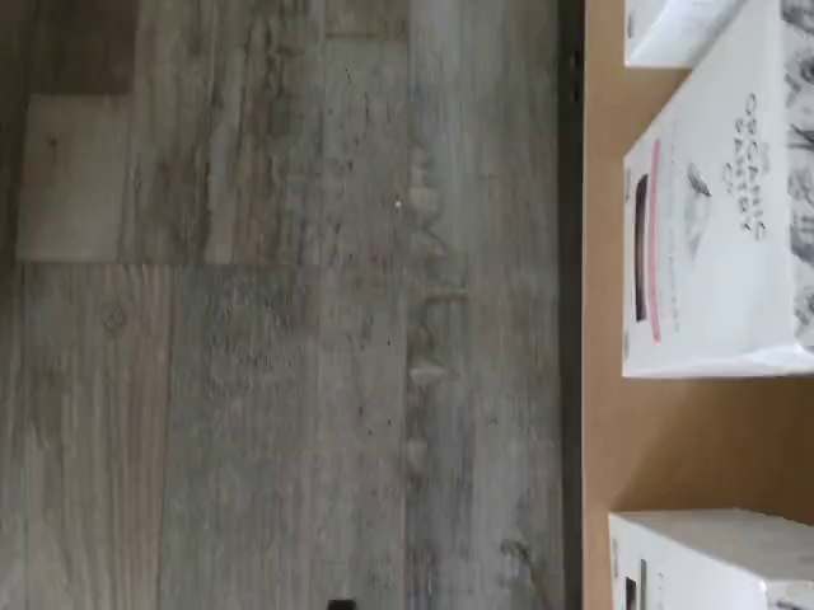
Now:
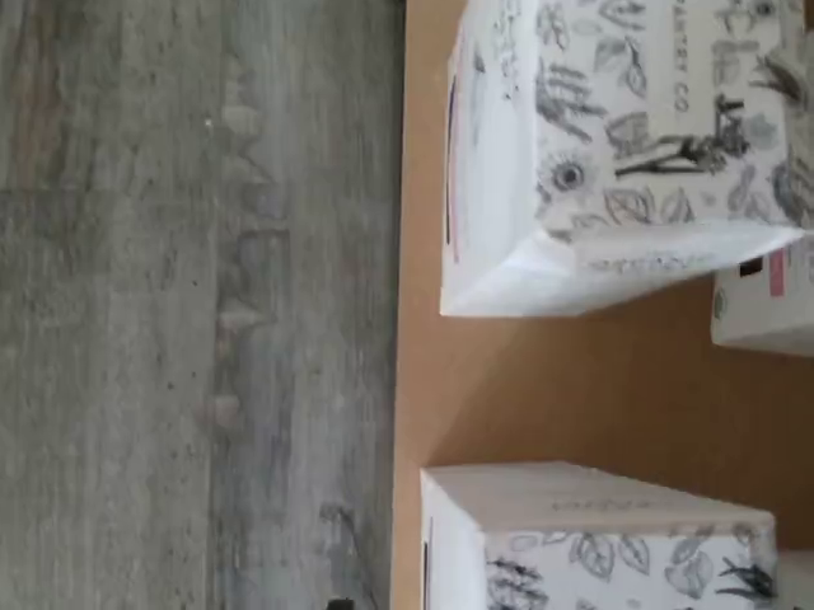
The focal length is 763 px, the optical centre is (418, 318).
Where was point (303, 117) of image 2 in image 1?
[478, 197]
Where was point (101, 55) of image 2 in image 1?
[307, 148]
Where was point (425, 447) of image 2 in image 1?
[610, 494]
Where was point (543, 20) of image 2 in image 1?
[794, 181]
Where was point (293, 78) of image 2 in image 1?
[469, 162]
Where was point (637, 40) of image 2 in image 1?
out of view
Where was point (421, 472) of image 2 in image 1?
[610, 516]
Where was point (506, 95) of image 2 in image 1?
[745, 225]
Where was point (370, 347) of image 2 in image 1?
[541, 399]
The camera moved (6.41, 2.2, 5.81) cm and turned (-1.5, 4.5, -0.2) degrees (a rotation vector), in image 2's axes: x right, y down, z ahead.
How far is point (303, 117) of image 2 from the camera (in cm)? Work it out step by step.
Match in image 1: (478, 197)
Lens distortion: small
Without the rotation = (478, 197) rotated by (1.5, -4.5, 0.2) degrees = (419, 177)
Disparity in x = 419 - 303 = 116 px
Pixels from centre = 419 - 418 = 1 px
Depth = (focal length * move right - pixels from centre * move ahead) / disparity = (763 * 6.41 - 1 * 5.81) / 116 = (4890.83 - 5.81) / 116 = 4885.02 / 116 = 42.1 cm
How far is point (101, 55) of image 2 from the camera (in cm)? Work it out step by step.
Match in image 1: (307, 148)
Lens distortion: small
Without the rotation = (307, 148) rotated by (1.5, -4.5, 0.2) degrees = (245, 124)
Disparity in x = 245 - 101 = 144 px
Pixels from centre = 245 - 418 = -173 px
Depth = (focal length * move right - pixels from centre * move ahead) / disparity = (763 * 6.41 - (-173) * 5.81) / 144 = (4890.83 - (-1005.13)) / 144 = 5895.96 / 144 = 40.9 cm
